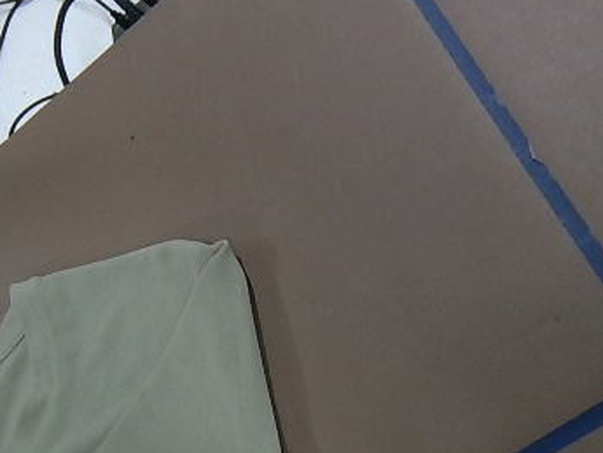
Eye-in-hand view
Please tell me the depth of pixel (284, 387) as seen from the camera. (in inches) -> ~18.5 inches
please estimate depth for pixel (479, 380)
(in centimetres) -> ~41.2 centimetres
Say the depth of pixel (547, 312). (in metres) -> ~0.403 metres
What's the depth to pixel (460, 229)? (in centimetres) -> ~43.9 centimetres
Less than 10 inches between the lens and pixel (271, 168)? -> no
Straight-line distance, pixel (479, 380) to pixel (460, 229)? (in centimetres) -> ~8.3 centimetres
